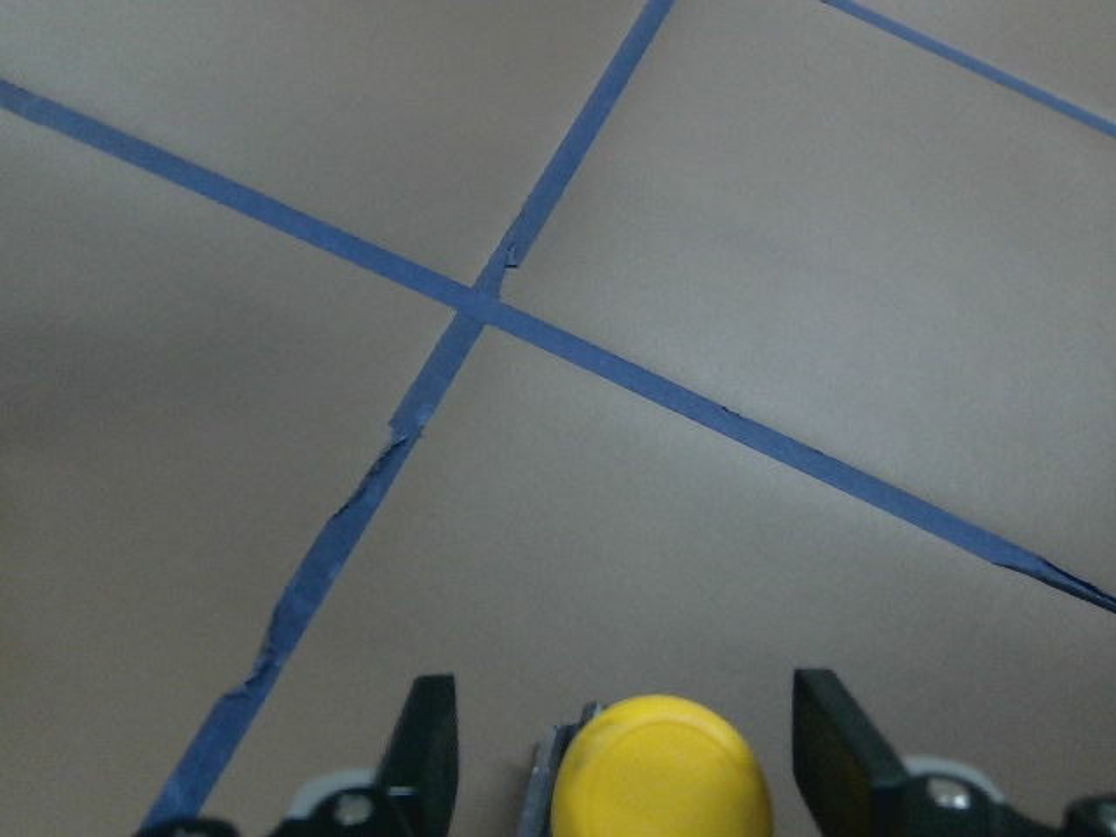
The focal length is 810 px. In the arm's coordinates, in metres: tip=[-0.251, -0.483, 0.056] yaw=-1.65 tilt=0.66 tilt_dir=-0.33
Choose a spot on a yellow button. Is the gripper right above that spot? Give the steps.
Yellow button: pixel (661, 768)
Where the gripper would land: (621, 710)
Gap right in the picture: about 0.000 m
Gap up in the picture: about -0.013 m
Picture right, in the arm's axes = (cos(yaw), sin(yaw)) = (cos(-1.65), sin(-1.65)) = (-0.079, -0.997)
Picture up, in the arm's axes = (-sin(yaw), cos(yaw)) = (0.997, -0.079)
Move = gap right * picture right + gap up * picture up = 0.000 * (-0.079, -0.997) + (-0.013) * (0.997, -0.079) = (-0.013, 0.001) m
Target = tip + move = (-0.251, -0.483) + (-0.013, 0.001) = (-0.264, -0.482) m
Distance to move = sqrt((-0.013)^2 + 0.001^2) = 0.013 m
Lined up (within 0.02 m)? 0.013 < 0.02, so yes
